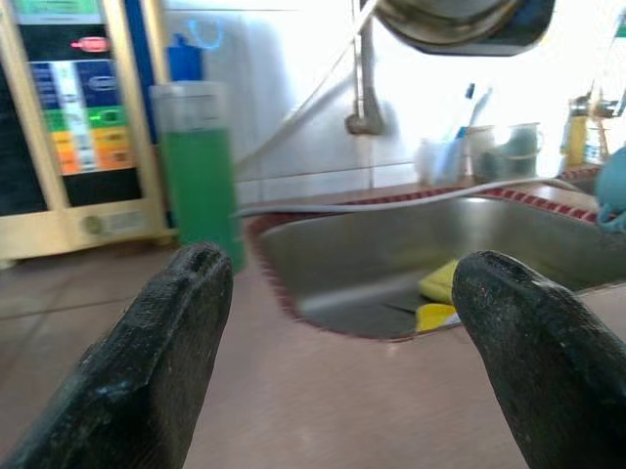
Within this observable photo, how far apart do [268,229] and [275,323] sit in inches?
10.10

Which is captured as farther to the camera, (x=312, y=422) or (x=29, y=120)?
(x=29, y=120)

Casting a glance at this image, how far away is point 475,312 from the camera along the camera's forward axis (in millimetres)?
93

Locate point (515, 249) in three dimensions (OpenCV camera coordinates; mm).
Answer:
(305, 26, 600)

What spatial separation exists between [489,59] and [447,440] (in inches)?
26.82

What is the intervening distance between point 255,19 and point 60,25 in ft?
0.922

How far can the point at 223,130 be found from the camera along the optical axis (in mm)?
342

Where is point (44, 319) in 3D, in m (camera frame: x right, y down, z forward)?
(-0.217, 0.070, 0.315)

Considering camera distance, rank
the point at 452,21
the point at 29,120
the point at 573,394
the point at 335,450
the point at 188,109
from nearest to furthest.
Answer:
the point at 573,394
the point at 335,450
the point at 188,109
the point at 29,120
the point at 452,21

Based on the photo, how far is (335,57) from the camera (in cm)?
59.5

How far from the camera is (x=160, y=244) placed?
1.473 feet

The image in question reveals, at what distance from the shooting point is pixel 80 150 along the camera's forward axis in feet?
1.225

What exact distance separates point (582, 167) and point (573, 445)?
2.763 ft

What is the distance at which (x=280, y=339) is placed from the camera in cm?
26.9

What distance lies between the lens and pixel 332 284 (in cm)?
60.2

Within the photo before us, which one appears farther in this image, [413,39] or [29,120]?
[413,39]

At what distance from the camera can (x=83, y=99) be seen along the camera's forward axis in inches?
14.22

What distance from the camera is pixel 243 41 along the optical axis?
1.822ft

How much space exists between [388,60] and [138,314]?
2.113 ft

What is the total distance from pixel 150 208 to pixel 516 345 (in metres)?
0.396

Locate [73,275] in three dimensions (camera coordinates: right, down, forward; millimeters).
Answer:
(-241, 42, 391)

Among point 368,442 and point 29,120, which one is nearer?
point 368,442

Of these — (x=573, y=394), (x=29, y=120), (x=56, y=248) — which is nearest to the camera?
(x=573, y=394)
